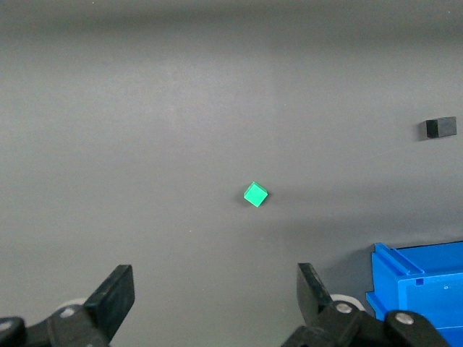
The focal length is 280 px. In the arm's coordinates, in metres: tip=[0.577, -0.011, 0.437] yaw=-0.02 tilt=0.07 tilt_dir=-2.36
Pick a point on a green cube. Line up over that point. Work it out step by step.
Green cube: at (256, 193)
Where the gripper would land: (239, 176)
Error right in the picture ≈ 0.036 m
Error up in the picture ≈ -0.030 m
Picture right, in the arm's axes = (cos(yaw), sin(yaw)) = (cos(-0.02), sin(-0.02)) = (1.000, -0.020)
Picture up, in the arm's axes = (-sin(yaw), cos(yaw)) = (0.020, 1.000)
Move = error right × picture right + error up × picture up = 0.036 × (1.000, -0.020) + (-0.030) × (0.020, 1.000) = (0.035, -0.031) m
Goal = tip + move = (0.577, -0.011) + (0.035, -0.031) = (0.612, -0.042) m
Distance to move = √(0.035² + (-0.031)²) = 0.047 m
Lined up before the move (within 0.02 m)? 0.047 ≥ 0.02, so no
